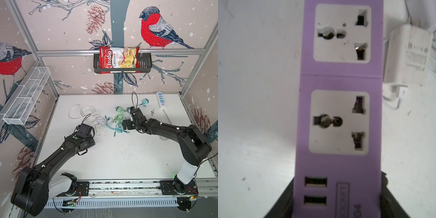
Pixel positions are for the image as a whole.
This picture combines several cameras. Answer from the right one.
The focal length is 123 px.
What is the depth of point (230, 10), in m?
0.115
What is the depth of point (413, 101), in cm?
17.3
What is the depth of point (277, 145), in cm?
13.5
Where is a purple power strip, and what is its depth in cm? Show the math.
Pixel: (340, 79)
Endpoints: (298, 108), (381, 109)
Size in the image = sqrt((381 - 298)^2 + (109 - 108)^2) = 83 px
Actual size: about 4.3 cm
Distance from the camera = focal length * actual size / size in the image = 123 * 4.3 / 83 = 6.4 cm
